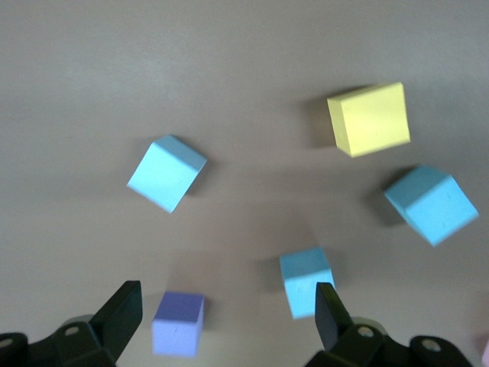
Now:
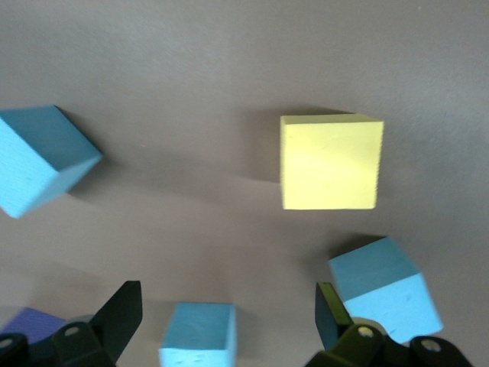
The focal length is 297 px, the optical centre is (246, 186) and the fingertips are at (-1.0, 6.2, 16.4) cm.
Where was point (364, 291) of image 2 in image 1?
[416, 201]
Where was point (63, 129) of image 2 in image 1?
[183, 147]
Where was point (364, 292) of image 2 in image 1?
[417, 202]
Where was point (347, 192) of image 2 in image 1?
[390, 134]
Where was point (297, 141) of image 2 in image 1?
[350, 109]
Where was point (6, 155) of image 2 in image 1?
[164, 170]
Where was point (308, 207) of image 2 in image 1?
[367, 151]
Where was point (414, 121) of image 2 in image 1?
[419, 78]
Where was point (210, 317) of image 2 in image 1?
[307, 258]
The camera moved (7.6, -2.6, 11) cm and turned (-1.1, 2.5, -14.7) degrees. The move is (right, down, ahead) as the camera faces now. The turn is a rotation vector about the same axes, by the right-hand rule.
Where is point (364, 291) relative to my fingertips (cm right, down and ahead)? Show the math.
In image 1: (416, 201)
Lens distortion: small
Without the rotation = (416, 201) rotated by (1.1, -2.5, 14.7) degrees = (391, 235)
Disparity in y = 235 - 291 = -56 px
Pixels from centre = 235 - 186 = 49 px
Depth = (focal length × move down - pixels from centre × move ahead) / disparity = (297 × (-2.6) - 49 × 11) / (-56) = (-772.2 - 539) / (-56) = -1311.2 / (-56) = 23.4 cm
Right of the camera = (x - centre x) × depth / focal length = (364 - 246) × 23.4 / 297 = 9.3 cm
Down from the camera = (y - centre y) × depth / focal length = (291 - 186) × 23.4 / 297 = 8.3 cm
From the fingertips = (right, down, depth) - fingertips = (9.3, 8.3, 23.4) - (-1.0, 6.2, 16.4) = (10.3, 2.1, 7.0) cm
Between the fingers? no
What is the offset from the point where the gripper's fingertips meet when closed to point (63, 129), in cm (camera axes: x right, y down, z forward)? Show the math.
In image 1: (183, 147)
Lens distortion: small
Without the rotation = (183, 147) rotated by (1.1, -2.5, 14.7) degrees = (182, 124)
Disparity in x = 182 - 63 = 119 px
Pixels from centre = 182 - 246 = -64 px
Depth = (focal length × move right - pixels from centre × move ahead) / disparity = (297 × 7.6 - (-64) × 11) / 119 = (2257.2 - (-704)) / 119 = 2961.2 / 119 = 24.9 cm
Right of the camera ≈ -15.6 cm
Down from the camera ≈ -4.8 cm
From the fingertips = (right, down, depth) - fingertips = (-15.6, -4.8, 24.9) - (-1.0, 6.2, 16.4) = (-14.6, -11.0, 8.5) cm
Between the fingers? no
